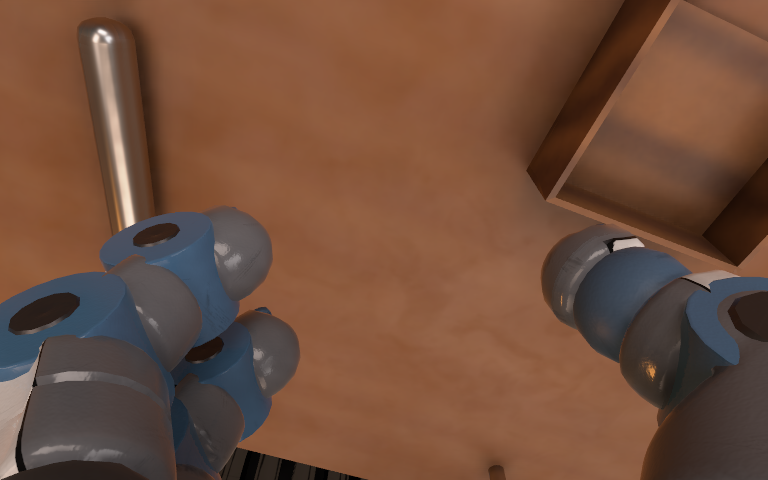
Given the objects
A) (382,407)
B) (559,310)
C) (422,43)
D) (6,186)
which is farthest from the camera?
(382,407)

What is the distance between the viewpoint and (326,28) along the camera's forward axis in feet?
0.671

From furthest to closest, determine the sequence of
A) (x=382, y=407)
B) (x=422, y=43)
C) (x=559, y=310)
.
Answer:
(x=382, y=407), (x=422, y=43), (x=559, y=310)

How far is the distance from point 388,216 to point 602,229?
0.157m

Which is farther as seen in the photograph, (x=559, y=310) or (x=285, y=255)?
(x=285, y=255)

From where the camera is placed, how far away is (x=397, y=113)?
22.3 centimetres

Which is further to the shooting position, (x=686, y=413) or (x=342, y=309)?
(x=342, y=309)

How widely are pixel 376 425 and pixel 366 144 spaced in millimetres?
210

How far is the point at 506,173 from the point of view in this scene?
23.7cm

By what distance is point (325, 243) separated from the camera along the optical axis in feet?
0.855

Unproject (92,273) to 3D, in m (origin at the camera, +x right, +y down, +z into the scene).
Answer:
(-0.050, 0.006, 0.081)

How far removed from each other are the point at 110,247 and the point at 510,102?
0.183 m

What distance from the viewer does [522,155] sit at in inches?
9.15

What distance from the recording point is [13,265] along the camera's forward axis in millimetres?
272

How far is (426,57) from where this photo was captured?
8.26 inches

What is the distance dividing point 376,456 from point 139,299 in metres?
0.320

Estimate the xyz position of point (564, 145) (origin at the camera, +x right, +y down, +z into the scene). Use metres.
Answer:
(0.079, -0.041, 0.206)

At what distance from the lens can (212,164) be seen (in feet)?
0.780

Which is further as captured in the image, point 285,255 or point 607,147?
point 285,255

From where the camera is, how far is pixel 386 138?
0.229 meters

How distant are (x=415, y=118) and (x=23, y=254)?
0.771ft

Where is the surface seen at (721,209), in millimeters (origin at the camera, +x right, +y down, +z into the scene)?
(173, -16, 240)
